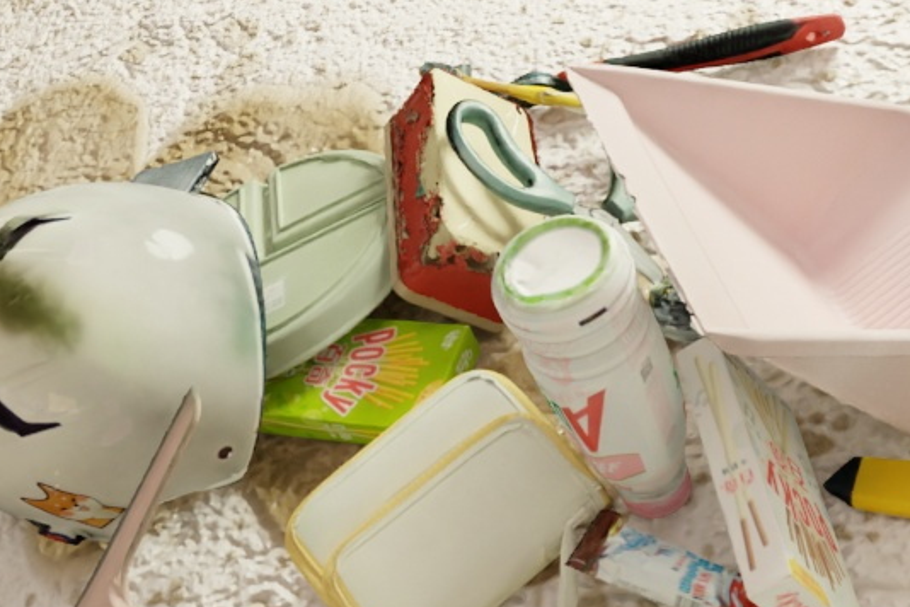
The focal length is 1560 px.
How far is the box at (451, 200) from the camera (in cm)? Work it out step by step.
Edge pixels: (458, 76), (474, 325)
True size across the line of sight: about 15.9 cm
Size in the image = sqrt((474 - 458)^2 + (325 - 76)^2) = 250 px
Depth = focal length * true size / size in the image = 1560 * 15.9 / 250 = 99.2 cm
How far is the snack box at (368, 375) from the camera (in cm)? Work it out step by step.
Edge pixels: (276, 435), (459, 324)
True size across the line of sight: about 13.6 cm
Size in the image = sqrt((459 - 276)^2 + (435 - 324)^2) = 214 px
Depth = focal length * true size / size in the image = 1560 * 13.6 / 214 = 99.1 cm
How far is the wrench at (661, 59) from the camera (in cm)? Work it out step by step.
Edge pixels: (426, 71), (842, 19)
True size across the line of sight: about 28.3 cm
Size in the image = sqrt((842 - 426)^2 + (71 - 19)^2) = 419 px
Depth = focal length * true size / size in the image = 1560 * 28.3 / 419 = 105.4 cm
